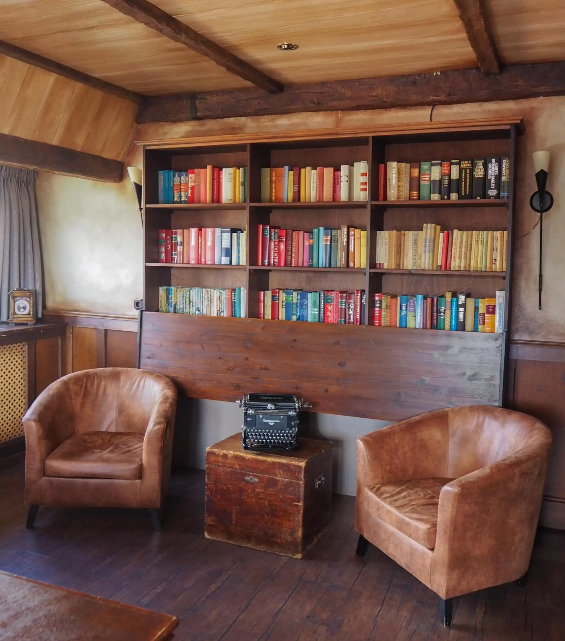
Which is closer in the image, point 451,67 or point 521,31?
point 521,31

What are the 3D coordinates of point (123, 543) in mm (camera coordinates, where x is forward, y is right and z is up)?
(3215, -820, -1149)

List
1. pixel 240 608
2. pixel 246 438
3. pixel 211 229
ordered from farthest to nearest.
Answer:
pixel 211 229
pixel 246 438
pixel 240 608

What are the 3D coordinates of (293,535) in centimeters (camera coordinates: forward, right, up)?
(311, 6, -108)

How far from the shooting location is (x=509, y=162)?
3238mm

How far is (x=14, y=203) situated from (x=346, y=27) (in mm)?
2820

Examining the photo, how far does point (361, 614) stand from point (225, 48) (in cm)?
273

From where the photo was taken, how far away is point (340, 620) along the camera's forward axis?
258 centimetres

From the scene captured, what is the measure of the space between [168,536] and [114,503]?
343mm

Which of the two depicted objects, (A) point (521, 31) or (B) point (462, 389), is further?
(B) point (462, 389)

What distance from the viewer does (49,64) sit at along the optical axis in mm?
3451

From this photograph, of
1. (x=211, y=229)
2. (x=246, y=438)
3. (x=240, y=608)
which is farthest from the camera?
(x=211, y=229)

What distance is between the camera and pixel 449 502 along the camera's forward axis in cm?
252

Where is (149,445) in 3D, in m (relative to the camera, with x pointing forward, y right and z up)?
(3.32, -0.71, -0.67)

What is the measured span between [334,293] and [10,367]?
92.4 inches

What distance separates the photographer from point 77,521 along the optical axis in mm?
3451

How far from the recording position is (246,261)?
3.82 m

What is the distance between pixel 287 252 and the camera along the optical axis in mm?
3828

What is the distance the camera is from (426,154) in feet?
11.9

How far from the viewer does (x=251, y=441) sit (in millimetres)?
3287

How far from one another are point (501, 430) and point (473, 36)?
1.84 m

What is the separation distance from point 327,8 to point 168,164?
6.31 ft
